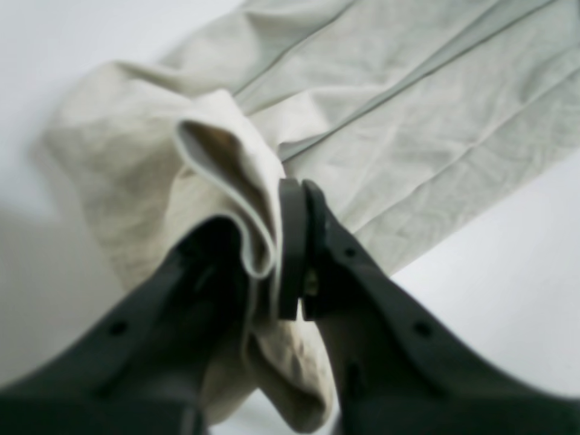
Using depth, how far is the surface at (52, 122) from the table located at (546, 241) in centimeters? around 31.1 centimeters
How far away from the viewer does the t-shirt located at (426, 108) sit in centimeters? around 20.9 centimeters
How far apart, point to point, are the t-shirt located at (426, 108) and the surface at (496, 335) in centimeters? around 15.3 centimeters
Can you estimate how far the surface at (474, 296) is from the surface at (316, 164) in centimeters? around 13.4 centimeters
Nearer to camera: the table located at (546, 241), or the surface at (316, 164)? the surface at (316, 164)
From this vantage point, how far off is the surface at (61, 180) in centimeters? around 17.4 centimeters
